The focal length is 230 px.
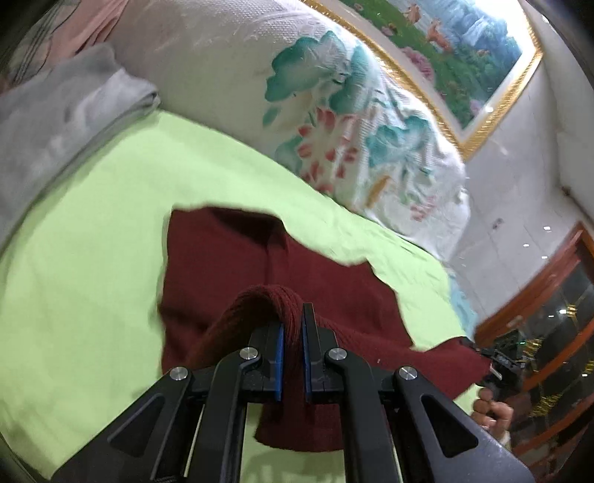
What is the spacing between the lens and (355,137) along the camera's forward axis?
50.5cm

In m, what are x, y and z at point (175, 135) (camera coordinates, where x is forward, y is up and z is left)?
(0.363, 0.220, 0.225)

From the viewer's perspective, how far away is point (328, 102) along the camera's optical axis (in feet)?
1.410

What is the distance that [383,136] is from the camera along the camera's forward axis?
1.757ft

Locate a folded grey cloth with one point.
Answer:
(56,123)

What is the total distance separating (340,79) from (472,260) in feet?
5.380

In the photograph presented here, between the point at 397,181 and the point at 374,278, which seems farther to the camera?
the point at 397,181

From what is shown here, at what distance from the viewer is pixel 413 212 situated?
0.740 m

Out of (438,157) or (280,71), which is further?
(438,157)

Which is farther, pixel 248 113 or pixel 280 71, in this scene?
pixel 248 113

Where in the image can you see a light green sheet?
(82, 260)

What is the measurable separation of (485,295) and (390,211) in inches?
69.00

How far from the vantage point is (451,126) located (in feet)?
2.193

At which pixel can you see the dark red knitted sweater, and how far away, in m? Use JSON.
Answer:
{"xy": [230, 268], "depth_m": 0.298}

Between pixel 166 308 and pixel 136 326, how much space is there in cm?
3.9

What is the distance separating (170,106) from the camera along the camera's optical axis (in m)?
0.379

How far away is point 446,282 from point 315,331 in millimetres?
995

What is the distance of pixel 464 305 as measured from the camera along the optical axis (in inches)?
56.82

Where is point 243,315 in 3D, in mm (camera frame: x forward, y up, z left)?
(111, -34, 24)

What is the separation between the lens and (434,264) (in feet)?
2.723
